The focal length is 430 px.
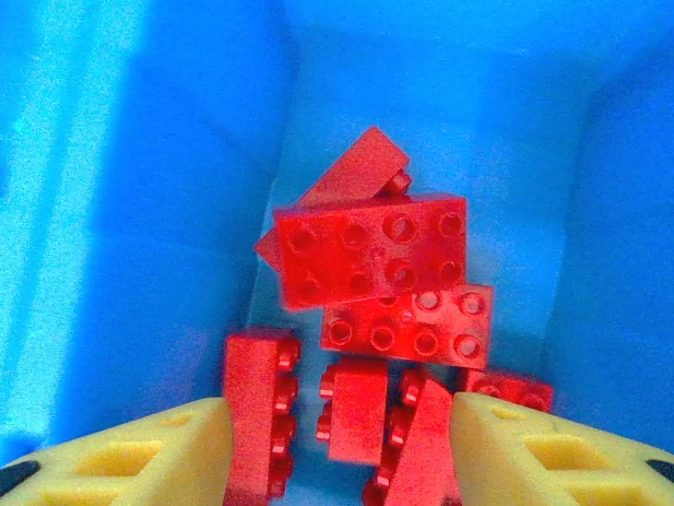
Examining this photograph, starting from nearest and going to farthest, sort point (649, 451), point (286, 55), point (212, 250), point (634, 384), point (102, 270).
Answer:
point (649, 451) → point (102, 270) → point (634, 384) → point (212, 250) → point (286, 55)

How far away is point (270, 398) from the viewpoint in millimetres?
154

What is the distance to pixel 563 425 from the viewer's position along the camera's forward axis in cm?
7.3

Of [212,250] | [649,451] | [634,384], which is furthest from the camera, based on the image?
[212,250]

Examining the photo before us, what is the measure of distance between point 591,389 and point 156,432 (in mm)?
127

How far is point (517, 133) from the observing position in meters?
0.18

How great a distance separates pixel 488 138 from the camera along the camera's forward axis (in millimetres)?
183

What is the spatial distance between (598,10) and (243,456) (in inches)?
7.95

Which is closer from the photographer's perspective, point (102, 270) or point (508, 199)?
point (102, 270)

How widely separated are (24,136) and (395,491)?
0.490 feet

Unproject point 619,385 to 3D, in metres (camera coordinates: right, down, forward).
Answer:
(0.081, 0.038, 0.120)

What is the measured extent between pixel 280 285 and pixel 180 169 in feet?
0.28

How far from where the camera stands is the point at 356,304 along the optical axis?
0.16 meters

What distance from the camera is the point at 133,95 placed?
8.7 cm

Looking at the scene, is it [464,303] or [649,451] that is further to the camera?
[464,303]

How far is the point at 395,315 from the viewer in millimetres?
162

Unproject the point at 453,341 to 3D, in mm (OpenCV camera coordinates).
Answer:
(44, 33, 160)

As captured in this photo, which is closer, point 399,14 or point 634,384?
point 634,384

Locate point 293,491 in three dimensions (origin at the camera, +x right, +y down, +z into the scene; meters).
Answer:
(-0.019, 0.102, 0.181)

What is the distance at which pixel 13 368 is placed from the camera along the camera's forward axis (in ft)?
0.27

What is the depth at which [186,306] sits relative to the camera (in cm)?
12.8

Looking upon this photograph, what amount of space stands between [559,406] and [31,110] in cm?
17.6

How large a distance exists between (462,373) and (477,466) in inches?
3.61
